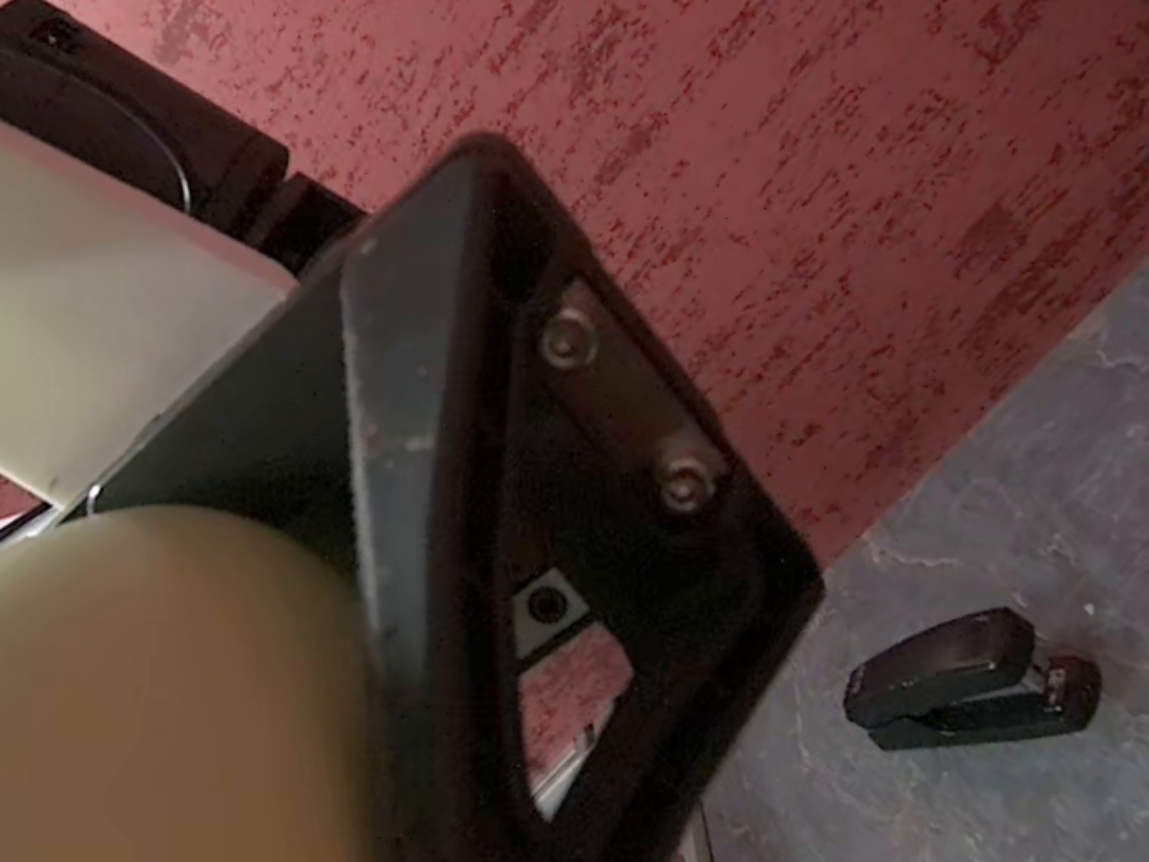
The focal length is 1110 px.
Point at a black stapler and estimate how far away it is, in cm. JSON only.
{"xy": [968, 683], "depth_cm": 44.6}
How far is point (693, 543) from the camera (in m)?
0.124
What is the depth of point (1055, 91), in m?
0.588
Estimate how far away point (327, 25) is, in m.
0.586
